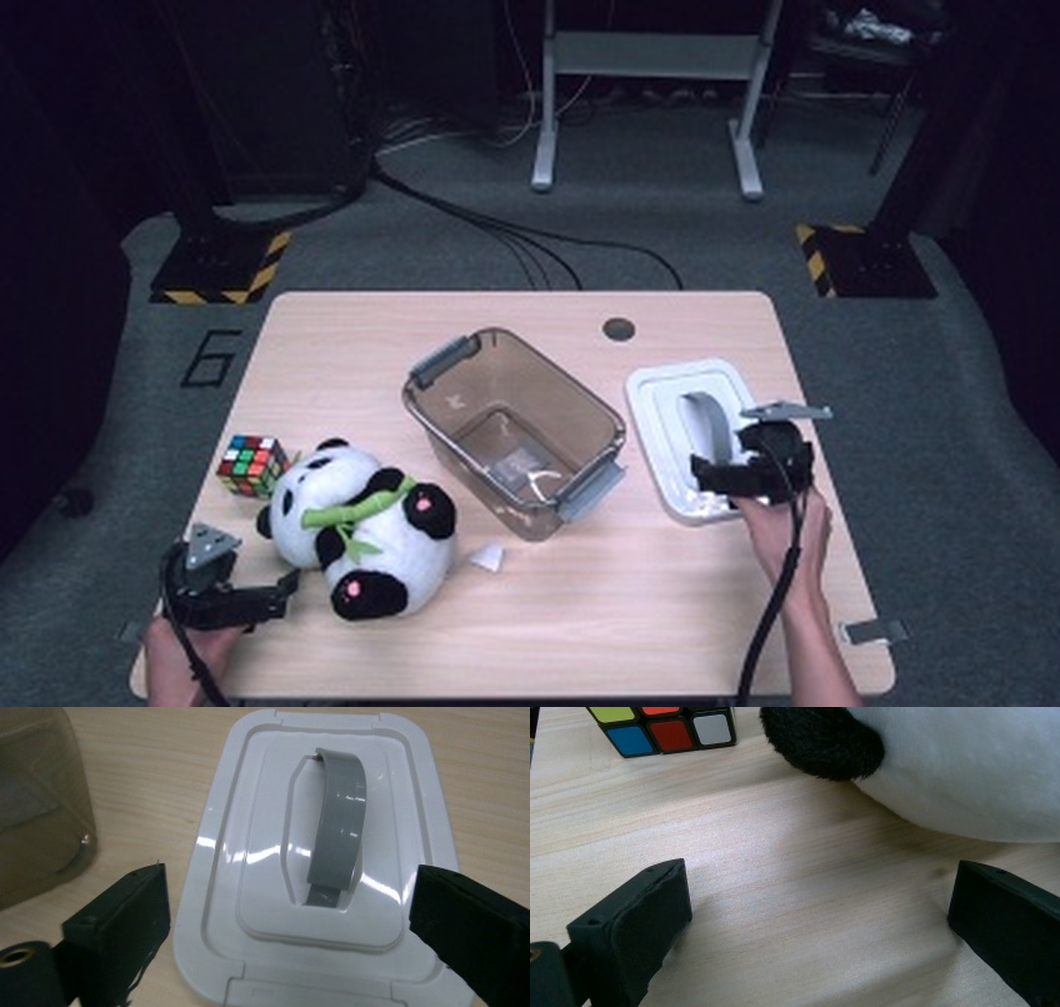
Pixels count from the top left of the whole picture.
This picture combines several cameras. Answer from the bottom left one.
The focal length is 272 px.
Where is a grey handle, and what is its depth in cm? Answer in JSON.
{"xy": [340, 832], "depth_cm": 15.2}
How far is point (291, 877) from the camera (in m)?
0.179
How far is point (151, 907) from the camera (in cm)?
7.9
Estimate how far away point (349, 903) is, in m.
0.163
